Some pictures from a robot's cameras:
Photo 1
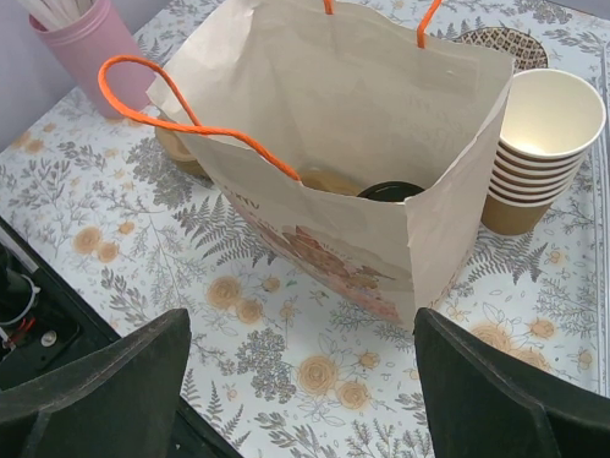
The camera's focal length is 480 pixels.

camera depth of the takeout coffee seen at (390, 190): 43 centimeters
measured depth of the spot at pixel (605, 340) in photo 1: 45 centimeters
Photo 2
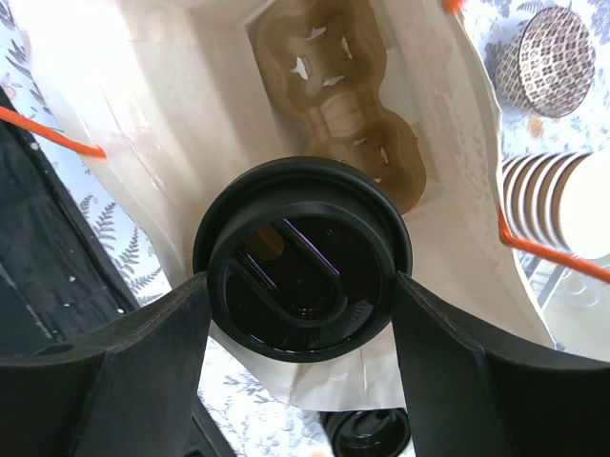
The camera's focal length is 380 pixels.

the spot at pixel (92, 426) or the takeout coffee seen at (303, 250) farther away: The takeout coffee seen at (303, 250)
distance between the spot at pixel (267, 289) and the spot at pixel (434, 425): 7 centimeters
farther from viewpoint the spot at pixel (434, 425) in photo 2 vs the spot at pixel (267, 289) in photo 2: The spot at pixel (267, 289) in photo 2
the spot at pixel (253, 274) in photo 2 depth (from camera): 14 centimeters
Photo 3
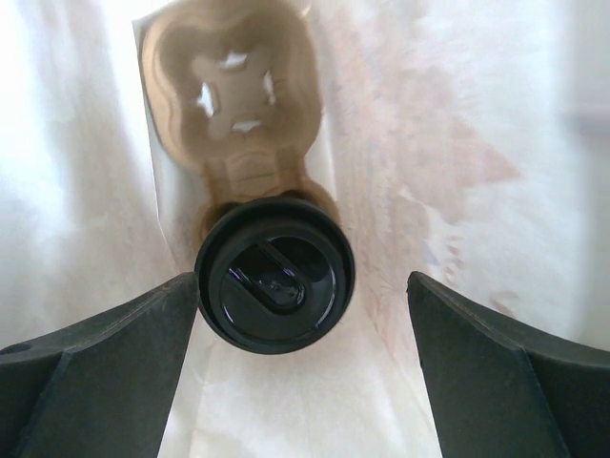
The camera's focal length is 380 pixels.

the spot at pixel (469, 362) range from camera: 9 centimeters
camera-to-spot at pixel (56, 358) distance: 7 centimeters
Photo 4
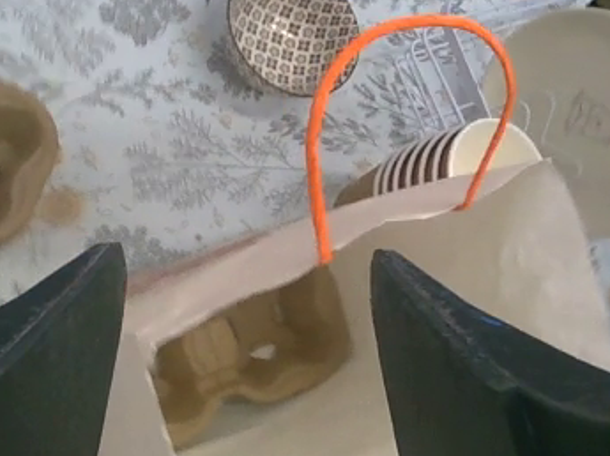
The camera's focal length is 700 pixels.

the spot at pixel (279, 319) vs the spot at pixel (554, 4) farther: The spot at pixel (554, 4)
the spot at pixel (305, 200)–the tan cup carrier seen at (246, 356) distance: 14 centimeters
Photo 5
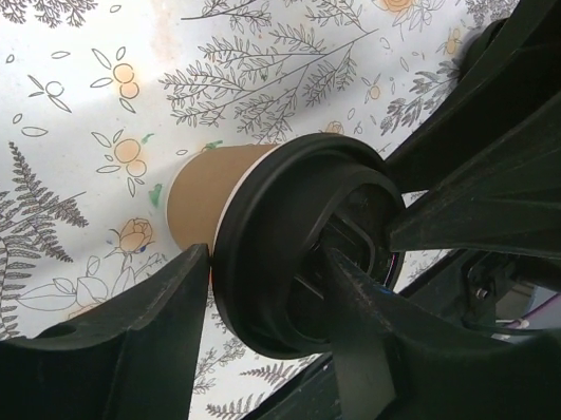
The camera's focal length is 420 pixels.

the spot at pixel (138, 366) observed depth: 7 centimeters
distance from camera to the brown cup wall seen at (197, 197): 18 centimeters
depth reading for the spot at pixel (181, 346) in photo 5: 10 centimeters
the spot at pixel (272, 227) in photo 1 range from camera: 39 centimeters
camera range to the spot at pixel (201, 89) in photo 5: 22 centimeters
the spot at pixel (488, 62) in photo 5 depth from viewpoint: 16 centimeters
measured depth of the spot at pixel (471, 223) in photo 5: 15 centimeters
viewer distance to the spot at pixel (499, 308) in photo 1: 48 centimeters
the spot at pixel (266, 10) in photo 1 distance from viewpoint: 37 centimeters
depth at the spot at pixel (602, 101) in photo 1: 38 centimeters
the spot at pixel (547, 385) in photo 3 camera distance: 6 centimeters
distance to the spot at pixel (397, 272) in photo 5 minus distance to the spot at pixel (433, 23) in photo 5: -13 centimeters
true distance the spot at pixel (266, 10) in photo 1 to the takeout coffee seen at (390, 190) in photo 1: 18 centimeters
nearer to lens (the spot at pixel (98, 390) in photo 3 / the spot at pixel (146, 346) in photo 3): The spot at pixel (98, 390) in photo 3
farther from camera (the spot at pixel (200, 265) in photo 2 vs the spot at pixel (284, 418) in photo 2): The spot at pixel (284, 418) in photo 2
